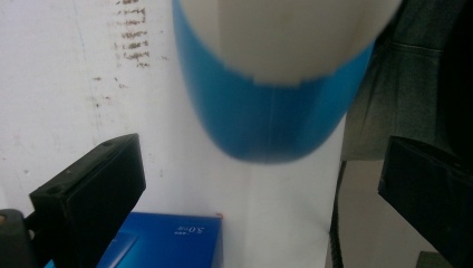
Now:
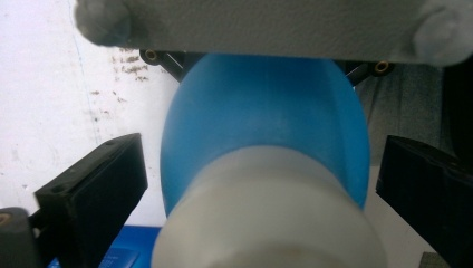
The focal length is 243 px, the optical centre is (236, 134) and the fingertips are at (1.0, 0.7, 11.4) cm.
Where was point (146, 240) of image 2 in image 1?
[147, 226]
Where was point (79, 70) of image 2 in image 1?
[82, 56]
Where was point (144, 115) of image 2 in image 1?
[145, 101]
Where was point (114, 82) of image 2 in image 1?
[116, 68]
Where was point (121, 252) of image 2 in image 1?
[121, 236]
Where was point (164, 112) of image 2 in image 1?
[164, 99]
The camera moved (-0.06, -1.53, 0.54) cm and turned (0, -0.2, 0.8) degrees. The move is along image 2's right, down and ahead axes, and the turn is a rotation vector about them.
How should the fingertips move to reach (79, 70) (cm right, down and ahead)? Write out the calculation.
Same point in image 1: (82, 56)
Lens distortion: small
Without the rotation = (82, 56) rotated by (0, 0.2, -0.8) degrees = (82, 58)
Disparity in y = 58 − 70 = -12 px
Pixels from centre = 58 − 134 = -76 px
Depth = (focal length × move down − pixels from centre × move ahead) ÷ disparity = (243 × (-1.53) − (-76) × 0.54) ÷ (-12) = (-371.79 − (-41.04)) ÷ (-12) = -330.75 ÷ (-12) = 27.6 cm
Right of the camera ≈ -18.0 cm
Down from the camera ≈ -7.3 cm
Offset = (right, down, depth) − fingertips = (-18.0, -7.3, 27.6) − (1.0, 0.7, 11.4) = (-19.0, -8.0, 16.2) cm
Between the fingers? no
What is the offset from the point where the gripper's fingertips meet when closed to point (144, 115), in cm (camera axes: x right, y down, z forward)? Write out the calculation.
Same point in image 1: (145, 101)
Lens distortion: small
Without the rotation = (145, 101) rotated by (0, 0.2, -0.8) degrees = (146, 102)
Disparity in y = 102 − 115 = -13 px
Pixels from centre = 102 − 134 = -32 px
Depth = (focal length × move down − pixels from centre × move ahead) ÷ disparity = (243 × (-1.53) − (-32) × 0.54) ÷ (-13) = (-371.79 − (-17.28)) ÷ (-13) = -354.51 ÷ (-13) = 27.3 cm
Right of the camera = (x − centre x) × depth ÷ focal length = (144 − 236) × 27.3 ÷ 243 = -10.3 cm
Down from the camera = (y − centre y) × depth ÷ focal length = (115 − 134) × 27.3 ÷ 243 = -2.1 cm
Offset = (right, down, depth) − fingertips = (-10.3, -2.1, 27.3) − (1.0, 0.7, 11.4) = (-11.3, -2.8, 15.9) cm
Between the fingers? no
